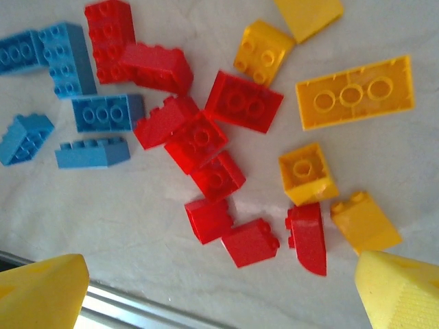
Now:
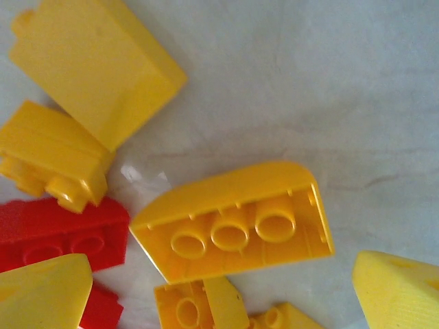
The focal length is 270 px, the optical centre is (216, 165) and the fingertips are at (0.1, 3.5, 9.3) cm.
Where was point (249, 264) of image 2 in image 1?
[358, 116]
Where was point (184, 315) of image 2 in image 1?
[300, 168]
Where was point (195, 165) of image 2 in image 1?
[331, 67]
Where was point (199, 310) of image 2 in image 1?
[312, 163]
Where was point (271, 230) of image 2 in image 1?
[376, 91]
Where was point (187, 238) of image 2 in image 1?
[325, 96]
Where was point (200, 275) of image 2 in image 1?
[325, 124]
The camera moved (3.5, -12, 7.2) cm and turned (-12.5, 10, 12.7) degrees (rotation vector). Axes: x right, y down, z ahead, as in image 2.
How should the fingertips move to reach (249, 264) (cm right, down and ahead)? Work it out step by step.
Same point in image 1: (358, 116)
Lens distortion: small
Corrected for the turn = (358, 116) rotated by (12.5, -10, -12.7) degrees = (290, 32)
Disparity in y = 32 - 264 = -232 px
Pixels from centre = 32 - 165 = -133 px
Depth = (focal length * move down - pixels from centre * move ahead) / disparity = (270 * (-12) - (-133) * 7.2) / (-232) = (-3240 - (-957.6)) / (-232) = -2282.4 / (-232) = 9.8 cm
Right of the camera = (x - centre x) * depth / focal length = (249 - 216) * 9.8 / 270 = 1.2 cm
Down from the camera = (y - centre y) * depth / focal length = (264 - 165) * 9.8 / 270 = 3.6 cm
Offset = (right, down, depth) - fingertips = (1.2, 3.6, 9.8) - (0.1, 3.5, 9.3) = (1.1, 0.1, 0.5) cm
Would the fingertips close on that exact spot? yes
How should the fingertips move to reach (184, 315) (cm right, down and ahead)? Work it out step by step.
Same point in image 1: (300, 168)
Lens distortion: small
Corrected for the turn = (300, 168) rotated by (12.5, -10, -12.7) degrees = (244, 96)
Disparity in y = 96 - 315 = -219 px
Pixels from centre = 96 - 165 = -69 px
Depth = (focal length * move down - pixels from centre * move ahead) / disparity = (270 * (-12) - (-69) * 7.2) / (-219) = (-3240 - (-496.8)) / (-219) = -2743.2 / (-219) = 12.5 cm
Right of the camera = (x - centre x) * depth / focal length = (184 - 216) * 12.5 / 270 = -1.5 cm
Down from the camera = (y - centre y) * depth / focal length = (315 - 165) * 12.5 / 270 = 6.9 cm
Offset = (right, down, depth) - fingertips = (-1.5, 6.9, 12.5) - (0.1, 3.5, 9.3) = (-1.6, 3.4, 3.2) cm
Would the fingertips close on that exact spot? no
